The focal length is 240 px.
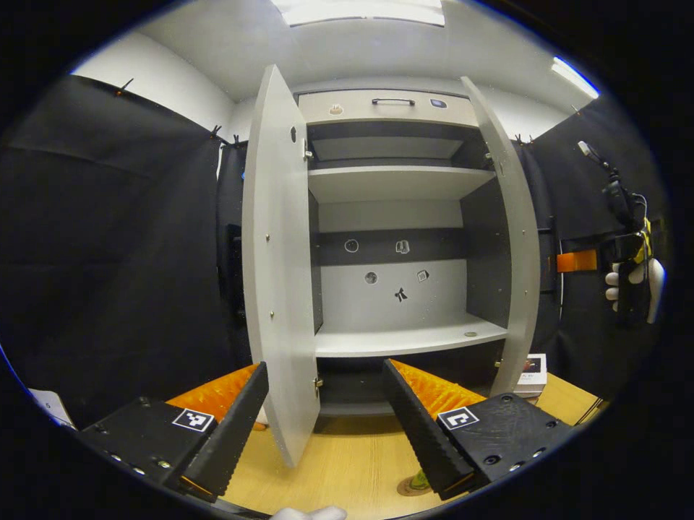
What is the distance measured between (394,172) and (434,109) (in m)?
0.24

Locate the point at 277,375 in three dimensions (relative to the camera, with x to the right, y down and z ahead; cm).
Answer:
(-7.7, 15.1, 22.7)

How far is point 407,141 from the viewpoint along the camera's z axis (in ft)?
1.79

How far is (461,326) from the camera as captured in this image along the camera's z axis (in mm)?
566

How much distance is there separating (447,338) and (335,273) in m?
0.39

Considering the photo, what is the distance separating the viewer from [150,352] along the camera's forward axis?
521mm

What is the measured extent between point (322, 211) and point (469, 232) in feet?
1.52

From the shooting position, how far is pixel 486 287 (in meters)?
0.56

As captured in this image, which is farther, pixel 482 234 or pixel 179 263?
pixel 179 263

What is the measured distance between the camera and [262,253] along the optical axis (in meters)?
0.22

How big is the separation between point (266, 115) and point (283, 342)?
12.71 inches

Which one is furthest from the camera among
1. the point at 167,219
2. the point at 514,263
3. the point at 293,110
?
the point at 167,219

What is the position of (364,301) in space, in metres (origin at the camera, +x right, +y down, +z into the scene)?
(0.056, 0.145, 0.703)

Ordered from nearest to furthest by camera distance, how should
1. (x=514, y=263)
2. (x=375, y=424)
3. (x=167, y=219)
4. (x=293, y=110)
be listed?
(x=293, y=110) → (x=514, y=263) → (x=375, y=424) → (x=167, y=219)

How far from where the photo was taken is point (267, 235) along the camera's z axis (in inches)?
9.19

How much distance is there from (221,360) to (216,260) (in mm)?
530

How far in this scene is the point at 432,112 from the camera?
0.43m

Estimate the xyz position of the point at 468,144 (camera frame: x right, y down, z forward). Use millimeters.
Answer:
(354, -372, 516)

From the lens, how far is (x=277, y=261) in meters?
0.26

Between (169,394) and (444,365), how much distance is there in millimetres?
1006

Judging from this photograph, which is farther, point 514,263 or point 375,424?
point 375,424

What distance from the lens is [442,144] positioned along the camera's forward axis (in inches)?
21.70

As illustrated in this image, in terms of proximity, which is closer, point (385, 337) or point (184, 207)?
point (385, 337)
